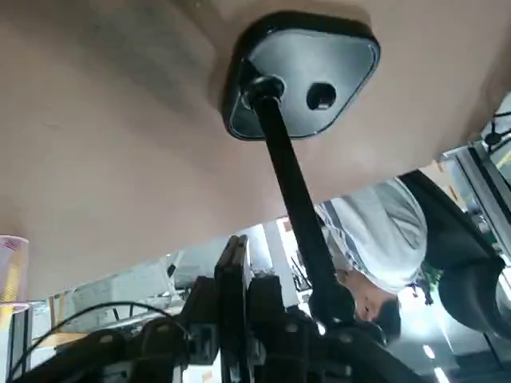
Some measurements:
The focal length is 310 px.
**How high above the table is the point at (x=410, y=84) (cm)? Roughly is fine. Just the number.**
0

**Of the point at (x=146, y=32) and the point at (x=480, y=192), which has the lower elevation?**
point at (x=146, y=32)

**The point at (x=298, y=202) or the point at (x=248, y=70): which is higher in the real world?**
point at (x=298, y=202)

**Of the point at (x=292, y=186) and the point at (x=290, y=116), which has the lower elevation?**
point at (x=290, y=116)

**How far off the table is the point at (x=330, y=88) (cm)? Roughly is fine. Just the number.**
2

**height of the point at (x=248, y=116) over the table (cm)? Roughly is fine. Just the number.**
2

